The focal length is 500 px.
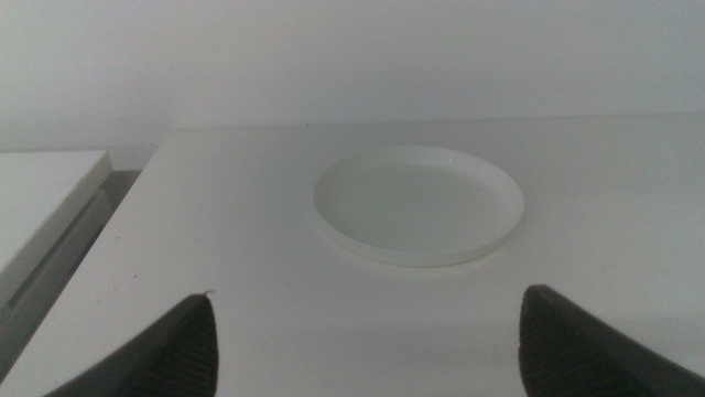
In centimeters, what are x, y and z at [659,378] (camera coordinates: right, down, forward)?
(4.7, 2.8, 7.7)

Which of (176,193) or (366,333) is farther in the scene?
(176,193)

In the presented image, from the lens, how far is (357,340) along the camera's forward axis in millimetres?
324

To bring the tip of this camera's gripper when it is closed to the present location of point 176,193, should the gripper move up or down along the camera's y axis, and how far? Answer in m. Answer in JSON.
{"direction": "up", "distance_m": 0.036}

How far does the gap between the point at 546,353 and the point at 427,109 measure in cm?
54.1

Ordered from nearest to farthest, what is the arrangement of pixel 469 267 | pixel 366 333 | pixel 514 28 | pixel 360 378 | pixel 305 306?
pixel 360 378
pixel 366 333
pixel 305 306
pixel 469 267
pixel 514 28

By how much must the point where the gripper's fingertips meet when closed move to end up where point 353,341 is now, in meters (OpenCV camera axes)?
(-0.003, 0.061, 0.204)

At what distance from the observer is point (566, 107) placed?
0.631m

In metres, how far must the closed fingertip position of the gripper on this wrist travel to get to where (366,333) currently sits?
0.217

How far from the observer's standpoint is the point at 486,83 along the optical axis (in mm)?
609

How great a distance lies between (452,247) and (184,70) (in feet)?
1.240

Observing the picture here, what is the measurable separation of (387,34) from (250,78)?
0.549 feet

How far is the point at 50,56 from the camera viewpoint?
22.28 inches

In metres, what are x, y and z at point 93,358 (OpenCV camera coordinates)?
(-0.162, 0.101, 0.315)

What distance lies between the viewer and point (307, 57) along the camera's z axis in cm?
58.2

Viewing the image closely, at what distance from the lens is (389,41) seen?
1.891 feet

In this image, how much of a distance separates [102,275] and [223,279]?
0.308 ft

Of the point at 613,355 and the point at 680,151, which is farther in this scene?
the point at 680,151

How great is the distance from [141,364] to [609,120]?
25.72 inches

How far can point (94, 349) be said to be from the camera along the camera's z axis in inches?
12.67

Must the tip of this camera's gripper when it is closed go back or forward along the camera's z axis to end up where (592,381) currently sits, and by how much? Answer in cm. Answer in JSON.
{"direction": "back", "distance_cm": 3.2}

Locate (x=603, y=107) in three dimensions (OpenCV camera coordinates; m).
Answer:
(0.317, -0.115, 0.633)

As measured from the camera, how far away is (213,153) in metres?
0.563

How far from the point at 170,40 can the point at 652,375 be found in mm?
584

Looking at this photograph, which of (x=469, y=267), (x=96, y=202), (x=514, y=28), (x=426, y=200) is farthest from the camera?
(x=514, y=28)

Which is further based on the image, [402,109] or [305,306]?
[402,109]

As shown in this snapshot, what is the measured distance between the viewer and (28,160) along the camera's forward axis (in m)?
0.560
